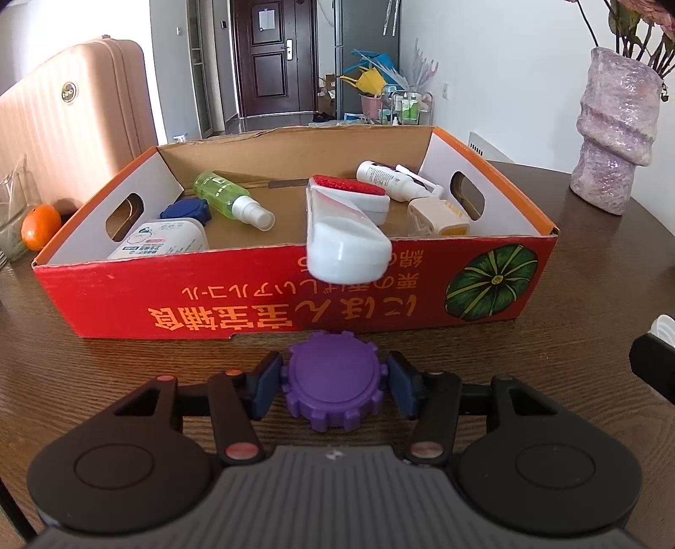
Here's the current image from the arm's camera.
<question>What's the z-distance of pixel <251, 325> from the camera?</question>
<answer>17.2 cm.</answer>
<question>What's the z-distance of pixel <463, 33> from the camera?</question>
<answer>104.5 cm.</answer>
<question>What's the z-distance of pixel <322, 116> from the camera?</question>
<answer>345.6 cm.</answer>
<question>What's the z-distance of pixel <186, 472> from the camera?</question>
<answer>4.8 cm.</answer>
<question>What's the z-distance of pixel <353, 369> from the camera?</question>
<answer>13.8 cm.</answer>
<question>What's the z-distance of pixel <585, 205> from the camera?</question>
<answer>34.2 cm.</answer>
